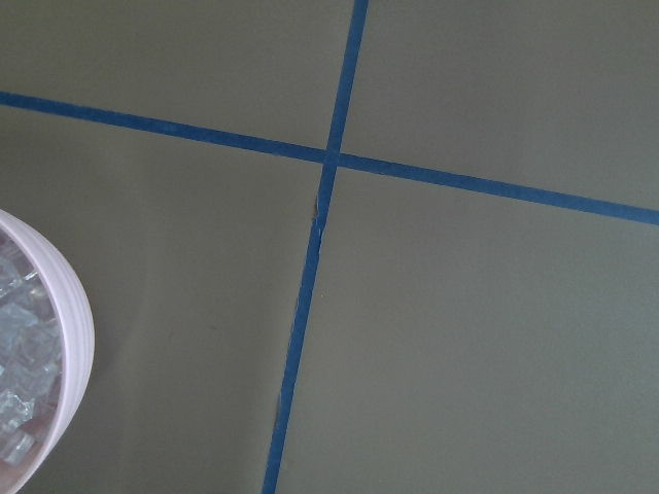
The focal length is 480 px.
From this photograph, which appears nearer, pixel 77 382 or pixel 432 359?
pixel 77 382

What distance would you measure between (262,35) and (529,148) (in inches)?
8.36

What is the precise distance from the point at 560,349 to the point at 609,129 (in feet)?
0.541

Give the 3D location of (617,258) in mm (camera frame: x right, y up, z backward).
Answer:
(210, -10, -349)

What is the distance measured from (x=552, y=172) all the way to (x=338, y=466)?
0.269m

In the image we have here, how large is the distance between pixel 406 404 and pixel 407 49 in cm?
26.1

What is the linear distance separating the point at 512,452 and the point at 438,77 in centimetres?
28.2

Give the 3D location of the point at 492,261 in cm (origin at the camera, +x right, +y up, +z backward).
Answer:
(11.9, -1.2, -35.0)

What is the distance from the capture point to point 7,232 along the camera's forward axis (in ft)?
0.846

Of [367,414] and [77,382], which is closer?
[77,382]

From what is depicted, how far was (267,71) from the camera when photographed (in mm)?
349

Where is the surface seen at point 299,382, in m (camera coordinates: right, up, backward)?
(-0.024, -0.102, -0.355)

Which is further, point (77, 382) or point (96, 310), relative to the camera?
point (96, 310)

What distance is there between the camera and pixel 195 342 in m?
0.355

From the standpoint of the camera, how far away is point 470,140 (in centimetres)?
34.8

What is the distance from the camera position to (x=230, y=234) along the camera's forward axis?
353mm

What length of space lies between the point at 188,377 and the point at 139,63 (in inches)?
9.27

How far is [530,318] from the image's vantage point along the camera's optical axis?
35.1 cm

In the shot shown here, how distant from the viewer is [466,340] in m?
0.352

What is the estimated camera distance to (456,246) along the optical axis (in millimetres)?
350

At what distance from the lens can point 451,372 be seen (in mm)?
353
